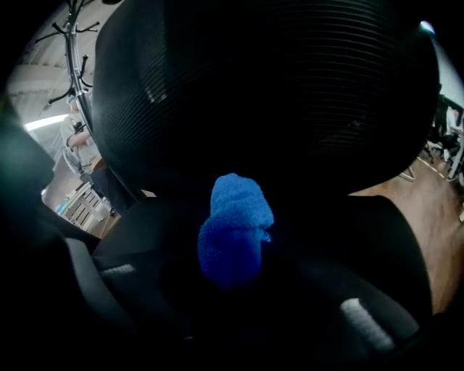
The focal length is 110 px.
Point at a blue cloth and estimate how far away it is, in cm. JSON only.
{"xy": [230, 236], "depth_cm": 6.9}
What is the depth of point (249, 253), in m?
0.066
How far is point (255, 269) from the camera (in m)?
0.064
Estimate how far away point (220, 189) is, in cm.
9.1
